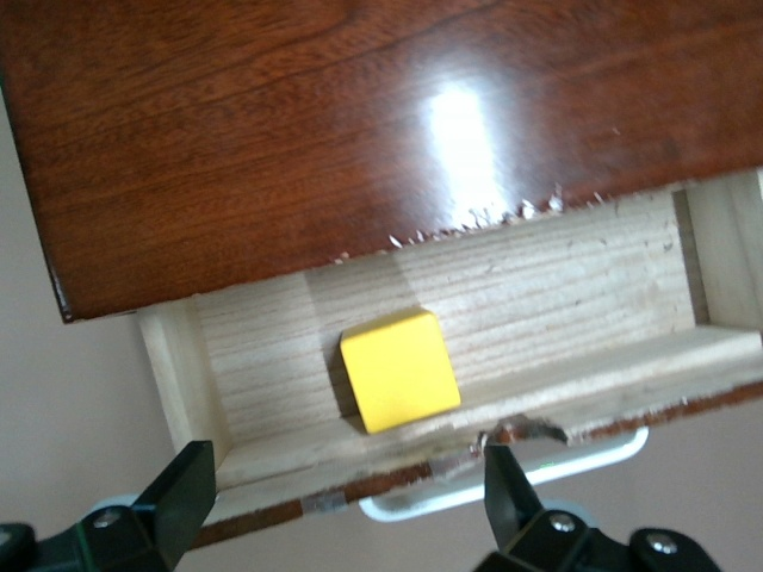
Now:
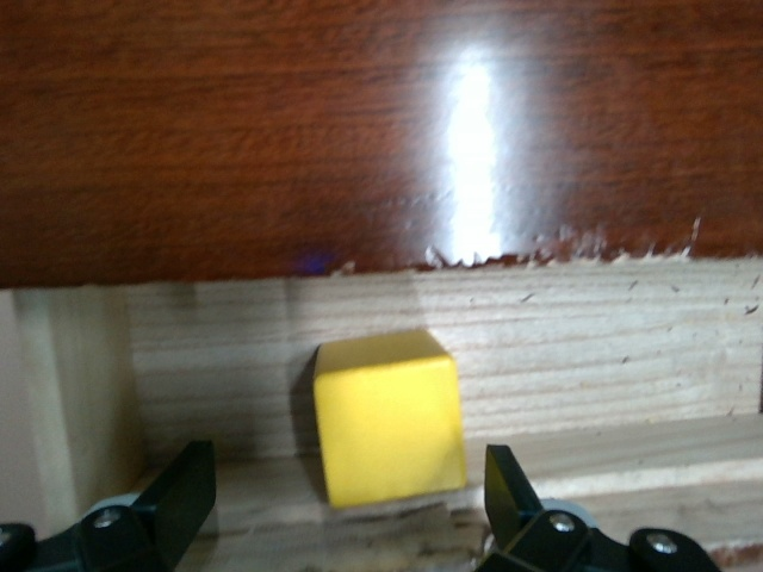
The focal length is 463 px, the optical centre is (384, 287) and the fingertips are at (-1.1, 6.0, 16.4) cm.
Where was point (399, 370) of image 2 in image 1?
[397, 326]
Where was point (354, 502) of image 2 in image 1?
[384, 427]
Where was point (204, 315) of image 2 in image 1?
[257, 323]
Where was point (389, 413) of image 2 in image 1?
[395, 359]
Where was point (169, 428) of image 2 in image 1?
[245, 411]
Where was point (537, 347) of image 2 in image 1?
[506, 305]
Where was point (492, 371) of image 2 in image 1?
[475, 328]
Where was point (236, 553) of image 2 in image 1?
[308, 476]
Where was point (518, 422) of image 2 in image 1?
[503, 365]
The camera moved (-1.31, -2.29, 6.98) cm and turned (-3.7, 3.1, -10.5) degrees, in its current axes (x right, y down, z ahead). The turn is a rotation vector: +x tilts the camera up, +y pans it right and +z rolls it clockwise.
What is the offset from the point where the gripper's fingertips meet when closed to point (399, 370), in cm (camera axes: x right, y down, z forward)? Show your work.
Match in image 1: (397, 326)
Lens distortion: small
With the camera's turn undone = (397, 326) rotated by (3.7, -3.1, 10.5) degrees = (367, 296)
Parallax in y = 296 − 370 = -74 px
Pixels from centre = 296 − 287 = 9 px
Depth = (focal length × move down − pixels from centre × move ahead) / parallax = (463 × (-2.29) − 9 × 6.98) / (-74) = (-1060.27 − 62.82) / (-74) = -1123.09 / (-74) = 15.2 cm
Right of the camera = (x − centre x) × depth / focal length = (399 − 384) × 15.2 / 463 = 0.5 cm
Down from the camera = (y − centre y) × depth / focal length = (370 − 287) × 15.2 / 463 = 2.7 cm
Offset = (right, down, depth) − fingertips = (0.5, 2.7, 15.2) − (-1.1, 6.0, 16.4) = (1.6, -3.3, -1.2) cm
Between the fingers? no
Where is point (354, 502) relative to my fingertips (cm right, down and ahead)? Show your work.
Match in image 1: (384, 427)
Lens distortion: small
With the camera's turn undone = (384, 427) rotated by (3.7, -3.1, 10.5) degrees = (337, 391)
Parallax in y = 391 − 502 = -111 px
Pixels from centre = 391 − 287 = 104 px
Depth = (focal length × move down − pixels from centre × move ahead) / parallax = (463 × (-2.29) − 104 × 6.98) / (-111) = (-1060.27 − 725.92) / (-111) = -1786.19 / (-111) = 16.1 cm
Right of the camera = (x − centre x) × depth / focal length = (354 − 384) × 16.1 / 463 = -1.0 cm
Down from the camera = (y − centre y) × depth / focal length = (502 − 287) × 16.1 / 463 = 7.5 cm
Offset = (right, down, depth) − fingertips = (-1.0, 7.5, 16.1) − (-1.1, 6.0, 16.4) = (0.1, 1.5, -0.3) cm
Between the fingers? maybe
